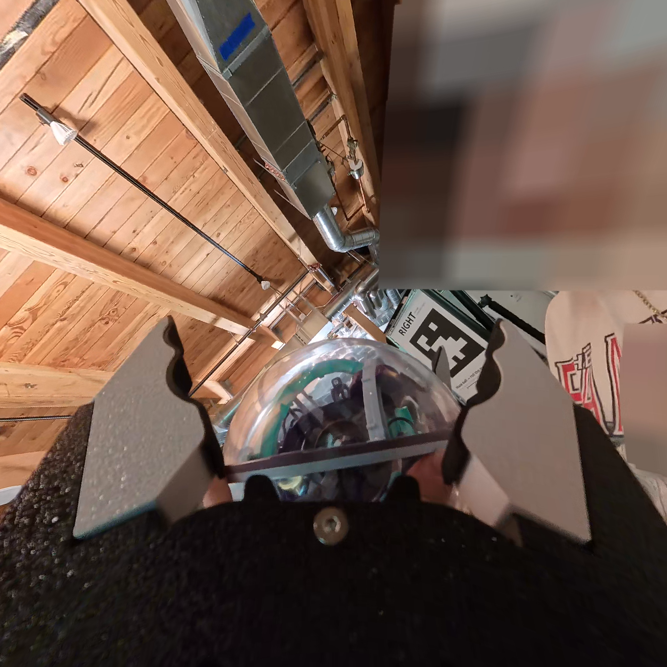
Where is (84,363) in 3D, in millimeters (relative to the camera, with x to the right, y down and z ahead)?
(-2463, 294, 2773)

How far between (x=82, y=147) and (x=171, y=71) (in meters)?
0.771

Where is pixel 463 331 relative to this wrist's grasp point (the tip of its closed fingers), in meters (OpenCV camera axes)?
(0.305, 0.009, 0.501)

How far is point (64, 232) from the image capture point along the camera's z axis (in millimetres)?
1926

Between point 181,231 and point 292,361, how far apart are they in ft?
9.477

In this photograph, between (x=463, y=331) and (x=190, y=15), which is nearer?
(x=463, y=331)

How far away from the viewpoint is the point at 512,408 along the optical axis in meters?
0.078

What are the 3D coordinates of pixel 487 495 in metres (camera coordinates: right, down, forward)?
(0.033, 0.035, 0.061)

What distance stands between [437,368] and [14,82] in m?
2.460

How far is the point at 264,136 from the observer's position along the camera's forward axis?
1.643 metres

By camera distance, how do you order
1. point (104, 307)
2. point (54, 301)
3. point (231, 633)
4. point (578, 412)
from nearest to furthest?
1. point (231, 633)
2. point (578, 412)
3. point (54, 301)
4. point (104, 307)

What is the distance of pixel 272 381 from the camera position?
0.159 metres

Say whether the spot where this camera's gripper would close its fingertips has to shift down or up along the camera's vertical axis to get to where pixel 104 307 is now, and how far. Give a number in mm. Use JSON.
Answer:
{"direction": "up", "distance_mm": 219}

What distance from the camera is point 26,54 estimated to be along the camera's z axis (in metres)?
1.396

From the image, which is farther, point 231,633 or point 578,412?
point 578,412

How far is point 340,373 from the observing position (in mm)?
153

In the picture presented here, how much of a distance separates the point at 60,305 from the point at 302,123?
2350mm

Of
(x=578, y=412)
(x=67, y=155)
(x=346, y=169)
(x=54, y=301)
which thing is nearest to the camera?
(x=578, y=412)

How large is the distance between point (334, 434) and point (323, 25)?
298.7 centimetres

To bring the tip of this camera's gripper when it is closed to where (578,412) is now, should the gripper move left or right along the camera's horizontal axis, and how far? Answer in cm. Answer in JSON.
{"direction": "right", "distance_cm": 6.7}

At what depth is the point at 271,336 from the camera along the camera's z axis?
419.4cm

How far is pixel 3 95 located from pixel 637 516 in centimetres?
255.2

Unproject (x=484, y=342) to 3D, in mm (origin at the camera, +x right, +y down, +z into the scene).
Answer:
(339, 19, 627)

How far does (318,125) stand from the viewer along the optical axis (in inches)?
108.33

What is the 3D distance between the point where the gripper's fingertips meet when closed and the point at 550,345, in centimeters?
38.3

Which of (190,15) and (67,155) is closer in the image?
(190,15)

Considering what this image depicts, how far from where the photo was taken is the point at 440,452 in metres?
0.111
